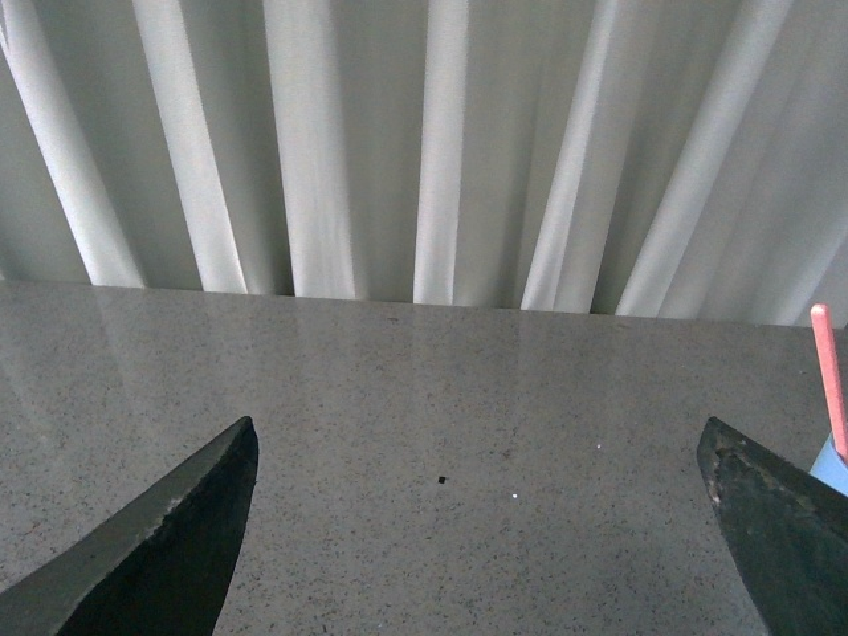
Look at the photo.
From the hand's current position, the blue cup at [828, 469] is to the right.
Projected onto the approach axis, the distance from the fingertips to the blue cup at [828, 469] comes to 0.153 m.
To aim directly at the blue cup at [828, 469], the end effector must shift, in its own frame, down.
